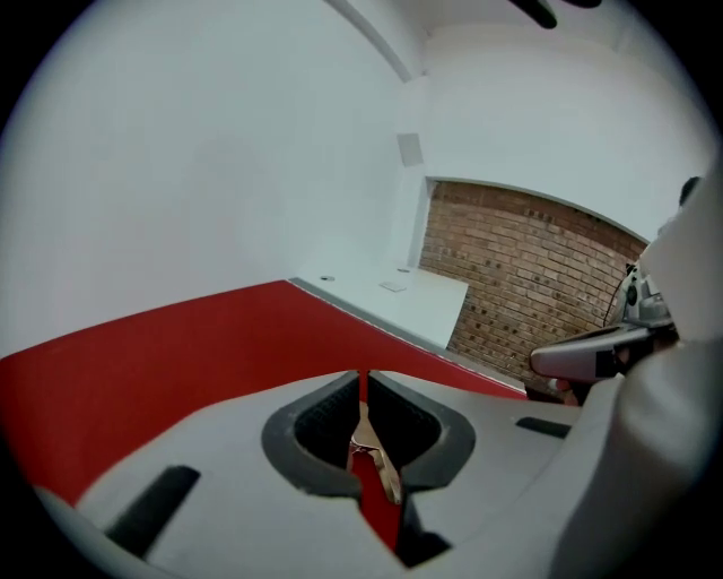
(1) Checking: how far is the spot at pixel (305, 365) from my camera right now (centimetres)? Answer in a sentence.
Solution: The camera sees the spot at pixel (305, 365) at a depth of 28.6 cm.
(2) Is the spot at pixel (272, 370) less than 10 cm from the camera?
Solution: nope
(3) How much further from the camera does the spot at pixel (507, 360) appear to be than the spot at pixel (388, 140) (centimetres)? Answer in a sentence.
Solution: From the camera, the spot at pixel (507, 360) is more distant than the spot at pixel (388, 140) by 22.5 cm.
(4) Is the spot at pixel (436, 267) further back in the scene than the spot at pixel (215, 292)?
Solution: yep
(5) Range to the spot at pixel (515, 321) (centimetres)? Answer in a sentence.
Solution: The spot at pixel (515, 321) appears at a camera distance of 101.8 cm.
